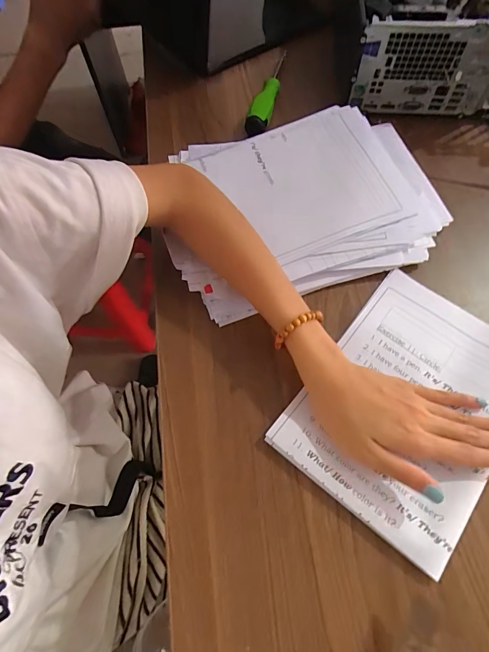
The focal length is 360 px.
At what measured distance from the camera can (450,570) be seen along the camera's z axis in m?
0.248

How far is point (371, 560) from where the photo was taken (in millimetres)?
252

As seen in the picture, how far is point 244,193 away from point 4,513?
0.346 metres

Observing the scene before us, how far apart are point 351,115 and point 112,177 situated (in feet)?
0.928

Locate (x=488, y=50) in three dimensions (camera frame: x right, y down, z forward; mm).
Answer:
(264, -298, 387)

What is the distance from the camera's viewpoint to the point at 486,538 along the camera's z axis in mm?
256

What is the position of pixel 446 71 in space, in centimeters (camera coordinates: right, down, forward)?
(23.0, -28.9, 40.7)

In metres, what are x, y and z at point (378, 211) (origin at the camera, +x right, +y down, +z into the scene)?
(0.132, -0.113, 0.354)

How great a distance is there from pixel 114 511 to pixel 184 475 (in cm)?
18.9

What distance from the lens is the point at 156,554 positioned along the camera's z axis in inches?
17.05

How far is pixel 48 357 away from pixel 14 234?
0.382ft

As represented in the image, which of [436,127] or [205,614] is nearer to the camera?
[205,614]

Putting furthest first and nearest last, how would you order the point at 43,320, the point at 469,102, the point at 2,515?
the point at 469,102 → the point at 43,320 → the point at 2,515

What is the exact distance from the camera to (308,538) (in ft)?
0.841

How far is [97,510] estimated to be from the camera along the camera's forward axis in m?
0.395

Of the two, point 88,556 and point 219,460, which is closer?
point 219,460

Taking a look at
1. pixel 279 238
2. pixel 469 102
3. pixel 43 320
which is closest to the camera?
pixel 43 320

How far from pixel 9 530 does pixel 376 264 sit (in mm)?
361

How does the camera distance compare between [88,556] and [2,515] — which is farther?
[88,556]

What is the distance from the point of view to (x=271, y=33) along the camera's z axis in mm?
759

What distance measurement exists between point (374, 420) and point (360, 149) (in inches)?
11.18

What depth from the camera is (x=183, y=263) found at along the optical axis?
0.341 meters

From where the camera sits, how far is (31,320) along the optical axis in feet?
0.889
